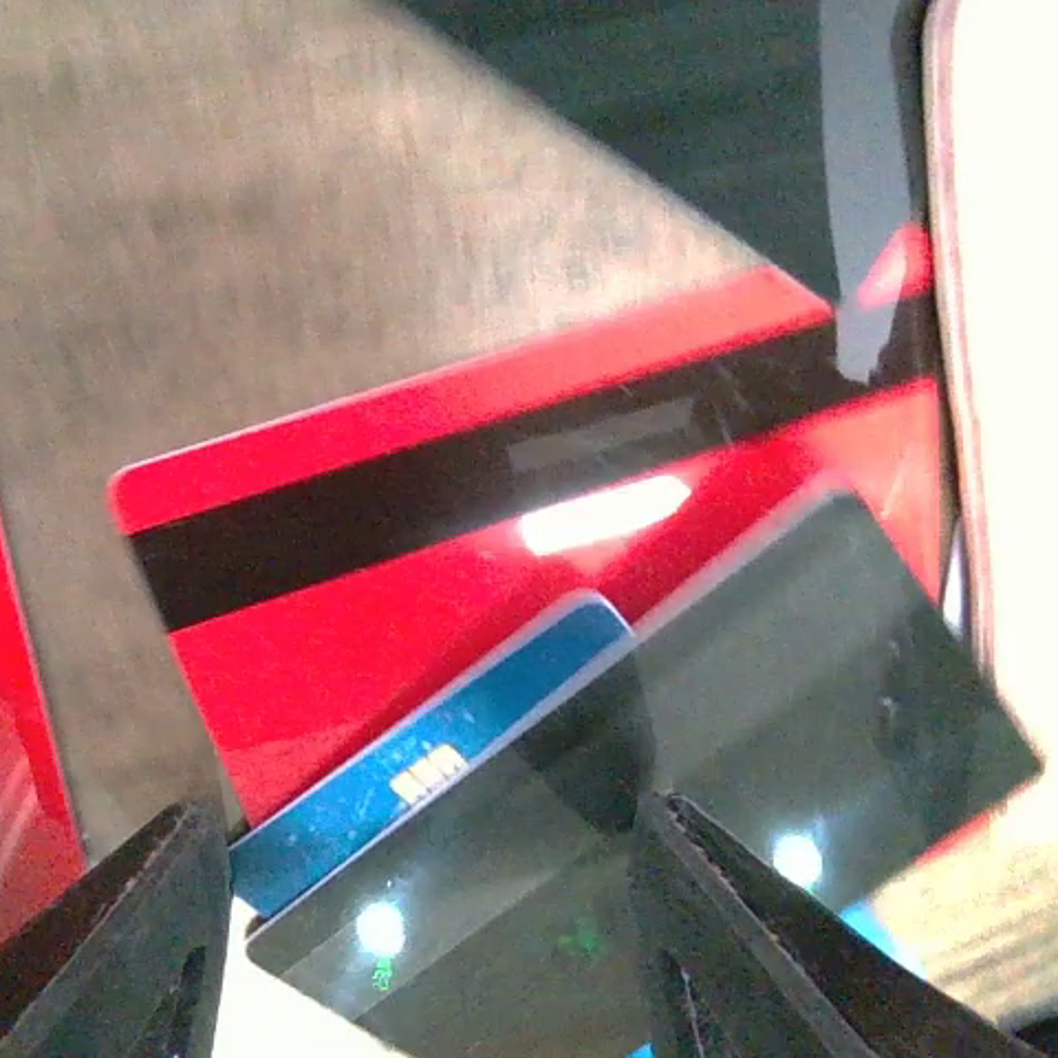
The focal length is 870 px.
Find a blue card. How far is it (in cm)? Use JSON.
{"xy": [311, 838], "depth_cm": 9.7}
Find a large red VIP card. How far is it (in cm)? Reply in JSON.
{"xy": [340, 552], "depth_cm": 8.6}
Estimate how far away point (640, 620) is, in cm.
9.6
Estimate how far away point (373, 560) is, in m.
0.087
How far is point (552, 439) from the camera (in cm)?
8.7
